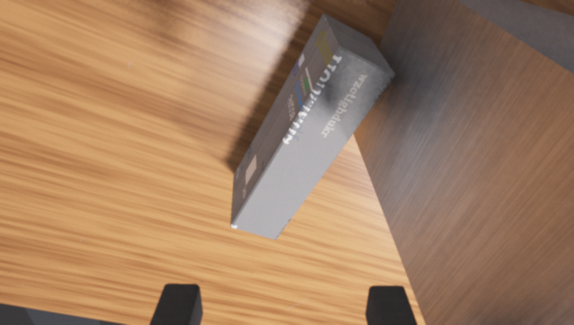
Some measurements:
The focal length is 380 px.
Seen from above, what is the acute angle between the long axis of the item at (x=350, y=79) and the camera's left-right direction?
62 degrees.
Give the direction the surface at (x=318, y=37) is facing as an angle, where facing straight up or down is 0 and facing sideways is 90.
90 degrees.
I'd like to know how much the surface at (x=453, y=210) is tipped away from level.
90 degrees.
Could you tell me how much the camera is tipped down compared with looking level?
52 degrees.
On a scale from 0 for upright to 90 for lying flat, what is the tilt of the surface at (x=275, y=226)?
90 degrees.
